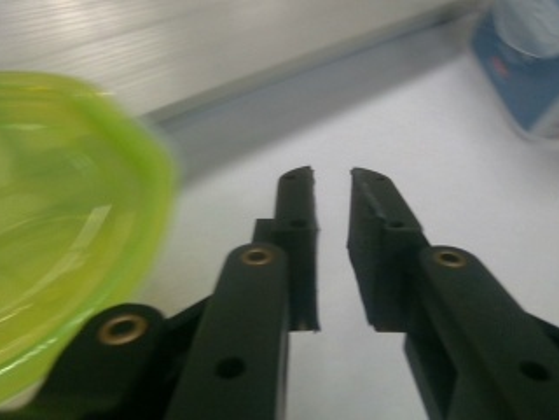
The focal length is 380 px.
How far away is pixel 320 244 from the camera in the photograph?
0.577ft

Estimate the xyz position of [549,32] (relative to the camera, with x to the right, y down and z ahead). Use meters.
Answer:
(0.147, -0.097, 0.195)

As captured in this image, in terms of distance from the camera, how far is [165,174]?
4.52 inches

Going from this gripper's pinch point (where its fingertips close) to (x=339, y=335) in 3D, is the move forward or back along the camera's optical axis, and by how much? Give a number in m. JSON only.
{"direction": "forward", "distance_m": 0.042}

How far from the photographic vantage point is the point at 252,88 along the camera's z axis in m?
0.22

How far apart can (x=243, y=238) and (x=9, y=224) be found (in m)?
0.09

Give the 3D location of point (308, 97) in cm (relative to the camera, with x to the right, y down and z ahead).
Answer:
(1.8, -6.9, 23.1)

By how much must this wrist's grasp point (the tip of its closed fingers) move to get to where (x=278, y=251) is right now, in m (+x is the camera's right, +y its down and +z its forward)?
(-0.018, 0.002, -0.037)

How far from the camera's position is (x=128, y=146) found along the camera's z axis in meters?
0.12

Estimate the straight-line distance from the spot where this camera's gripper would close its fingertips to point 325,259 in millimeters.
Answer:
63

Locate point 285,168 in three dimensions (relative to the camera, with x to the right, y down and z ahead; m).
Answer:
(0.004, -0.021, 0.199)

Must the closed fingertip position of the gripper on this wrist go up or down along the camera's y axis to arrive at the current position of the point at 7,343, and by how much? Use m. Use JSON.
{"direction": "down", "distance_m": 0.033}

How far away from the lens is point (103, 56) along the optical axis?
20.9 cm

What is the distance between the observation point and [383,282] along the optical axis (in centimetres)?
8.4

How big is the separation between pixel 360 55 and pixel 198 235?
17.7 cm

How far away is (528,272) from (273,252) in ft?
0.54

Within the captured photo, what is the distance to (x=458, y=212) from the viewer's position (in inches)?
7.69

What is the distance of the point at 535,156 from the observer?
22.6cm

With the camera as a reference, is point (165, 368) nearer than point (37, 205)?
Yes

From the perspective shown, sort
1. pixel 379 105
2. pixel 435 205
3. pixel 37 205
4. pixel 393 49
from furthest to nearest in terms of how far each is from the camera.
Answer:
pixel 393 49 → pixel 379 105 → pixel 435 205 → pixel 37 205

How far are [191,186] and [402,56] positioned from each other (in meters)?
0.18

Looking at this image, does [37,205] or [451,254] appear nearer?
[451,254]

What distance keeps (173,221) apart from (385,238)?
117mm

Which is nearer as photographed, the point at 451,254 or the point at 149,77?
the point at 451,254

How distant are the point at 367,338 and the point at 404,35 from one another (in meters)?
0.23

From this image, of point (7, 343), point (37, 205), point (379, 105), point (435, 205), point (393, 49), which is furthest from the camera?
point (393, 49)

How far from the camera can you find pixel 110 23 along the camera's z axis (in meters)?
0.23
